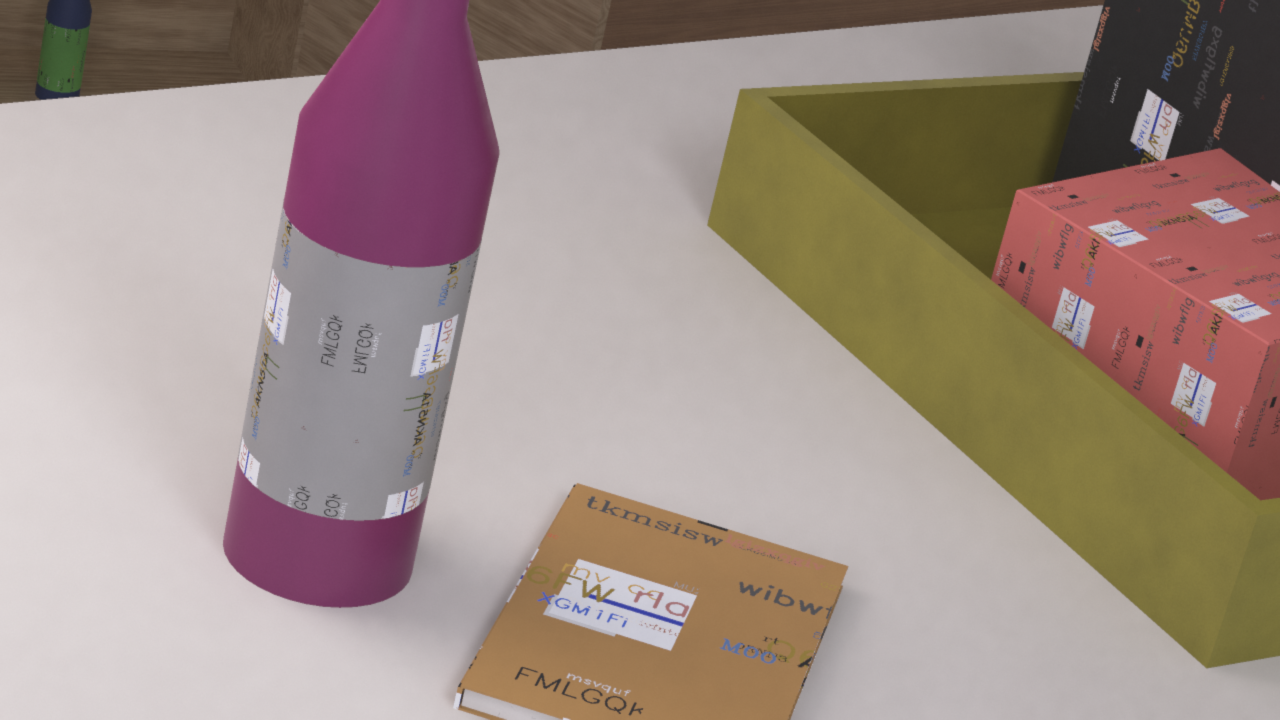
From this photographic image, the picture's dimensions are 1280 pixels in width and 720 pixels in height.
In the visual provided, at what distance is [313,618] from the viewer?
4.453 feet

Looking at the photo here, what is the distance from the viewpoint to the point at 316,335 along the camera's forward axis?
4.316 ft

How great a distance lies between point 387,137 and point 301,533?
6.61 inches

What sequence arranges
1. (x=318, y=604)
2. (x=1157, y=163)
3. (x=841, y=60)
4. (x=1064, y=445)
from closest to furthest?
(x=318, y=604)
(x=1064, y=445)
(x=1157, y=163)
(x=841, y=60)

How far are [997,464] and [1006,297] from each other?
75 mm

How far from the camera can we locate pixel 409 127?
4.201 ft

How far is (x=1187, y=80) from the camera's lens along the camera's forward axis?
1.723m

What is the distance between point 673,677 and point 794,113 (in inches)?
17.81

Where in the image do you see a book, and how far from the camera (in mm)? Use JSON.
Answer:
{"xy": [652, 621], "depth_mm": 1386}

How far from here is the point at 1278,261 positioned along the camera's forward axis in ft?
5.244

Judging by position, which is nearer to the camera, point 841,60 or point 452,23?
point 452,23

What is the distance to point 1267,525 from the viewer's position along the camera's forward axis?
1439mm

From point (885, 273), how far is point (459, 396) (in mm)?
220

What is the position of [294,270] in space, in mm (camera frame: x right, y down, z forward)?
(-129, -33, 1314)

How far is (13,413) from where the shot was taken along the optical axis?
1447mm

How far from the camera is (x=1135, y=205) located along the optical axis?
162.1cm

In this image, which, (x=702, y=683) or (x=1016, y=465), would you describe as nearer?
(x=702, y=683)

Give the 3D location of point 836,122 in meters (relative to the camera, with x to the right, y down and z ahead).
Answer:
(0.097, -0.118, 1.747)
